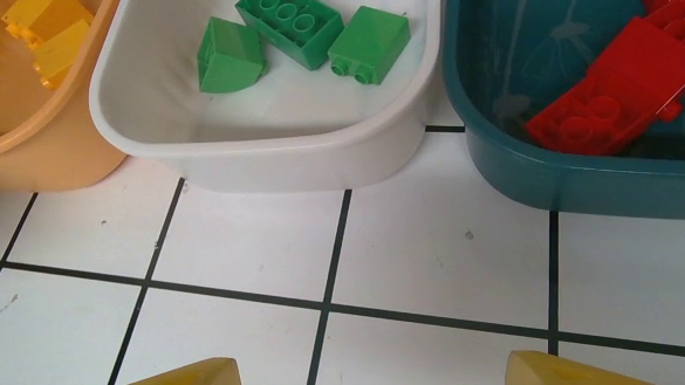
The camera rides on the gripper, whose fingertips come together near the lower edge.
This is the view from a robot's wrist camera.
Estimate the left/right move needed to align the gripper with the white tub near (375,129). [millimetres] A rough figure will do. Leave out the unit. Use signs: + is right.
Answer: 3
Relative to the hand, does the red lego near (635,84) fall on the left or right?
Answer: right
Determine how far the end effector tips are from the orange container near (45,143). [millimetres] A rough figure will do. Leave out the unit.
Answer: 215
Estimate how far from the lens the red lego near (635,84) is. [millimetres] A rough figure will do. Leave out the unit.
Answer: 205
Straight-line distance, gripper fingertips to the green lego near (375,38)? [millimetres] A rough figure will do. Leave out the unit.
Answer: 207
wrist cam: the red lego near (635,84) above or below the jaws' center line, how far
[millimetres] A rough figure will do. Leave out the unit. Use signs: + is down.
Answer: -31
